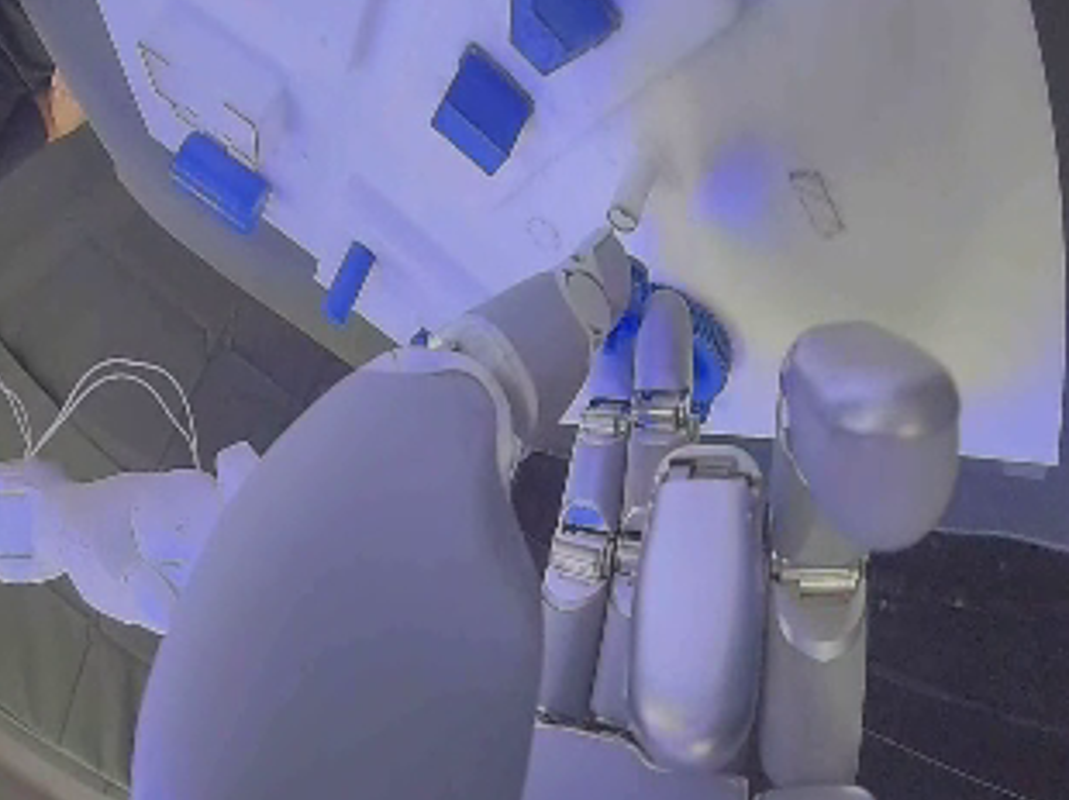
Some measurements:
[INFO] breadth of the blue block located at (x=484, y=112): 21 millimetres
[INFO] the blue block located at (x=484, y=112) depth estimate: 111 millimetres
